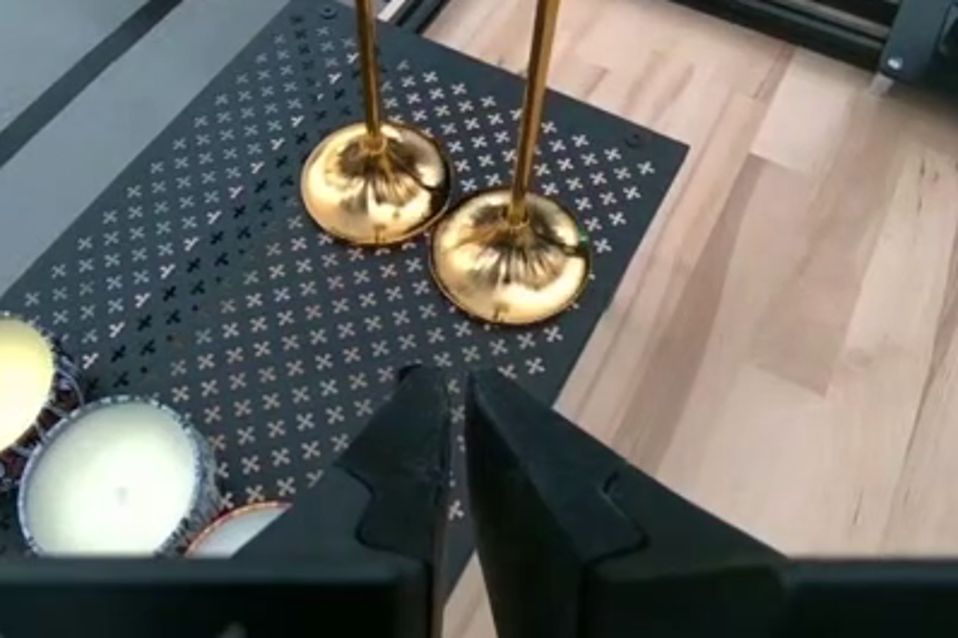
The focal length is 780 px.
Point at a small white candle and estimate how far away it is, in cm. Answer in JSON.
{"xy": [119, 482], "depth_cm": 25.0}
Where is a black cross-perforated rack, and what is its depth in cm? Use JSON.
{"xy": [246, 321], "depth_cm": 31.8}
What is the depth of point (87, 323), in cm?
31.9
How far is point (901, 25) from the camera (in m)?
0.553
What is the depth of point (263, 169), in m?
0.358
